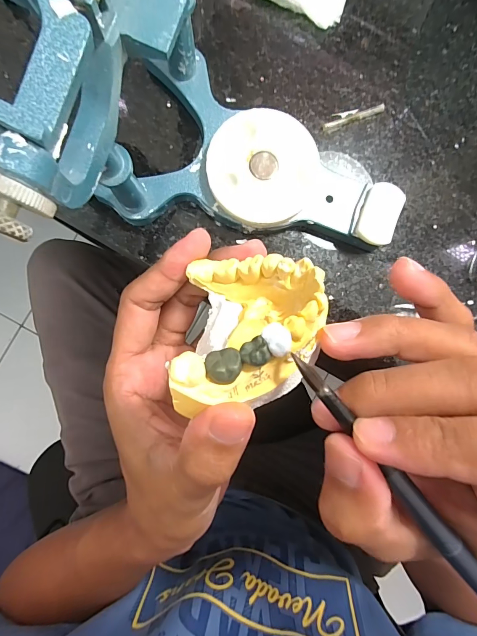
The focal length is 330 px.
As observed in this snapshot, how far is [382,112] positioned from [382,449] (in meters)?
0.179

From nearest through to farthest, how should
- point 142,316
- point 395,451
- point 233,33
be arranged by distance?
point 395,451 → point 142,316 → point 233,33

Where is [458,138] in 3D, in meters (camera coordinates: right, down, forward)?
(0.124, -0.101, 0.187)

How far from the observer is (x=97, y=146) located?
4.23 inches

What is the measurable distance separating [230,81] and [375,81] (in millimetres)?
81

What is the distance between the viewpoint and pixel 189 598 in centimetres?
23.1

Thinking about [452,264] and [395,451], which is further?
[452,264]

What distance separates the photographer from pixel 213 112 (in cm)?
16.9

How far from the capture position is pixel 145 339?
0.155 m

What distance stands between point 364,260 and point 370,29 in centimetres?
12.8

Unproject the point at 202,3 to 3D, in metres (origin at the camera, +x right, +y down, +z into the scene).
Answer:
(-0.019, -0.168, 0.177)

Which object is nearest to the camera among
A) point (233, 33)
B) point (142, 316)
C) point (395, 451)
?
point (395, 451)

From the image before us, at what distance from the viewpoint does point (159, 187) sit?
16.8 cm

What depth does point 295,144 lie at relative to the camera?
0.538ft

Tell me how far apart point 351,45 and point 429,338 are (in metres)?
0.174

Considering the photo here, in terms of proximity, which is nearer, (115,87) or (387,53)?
(115,87)

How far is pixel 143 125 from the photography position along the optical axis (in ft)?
0.576

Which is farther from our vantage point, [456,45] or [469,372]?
[456,45]

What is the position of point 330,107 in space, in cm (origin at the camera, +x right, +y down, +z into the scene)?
(5.1, -11.6, 18.3)

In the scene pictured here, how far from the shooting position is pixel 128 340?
15.1 cm

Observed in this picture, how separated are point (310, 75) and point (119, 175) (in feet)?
0.418

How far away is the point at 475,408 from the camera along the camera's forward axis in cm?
9.5

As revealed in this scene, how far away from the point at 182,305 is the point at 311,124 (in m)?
0.122
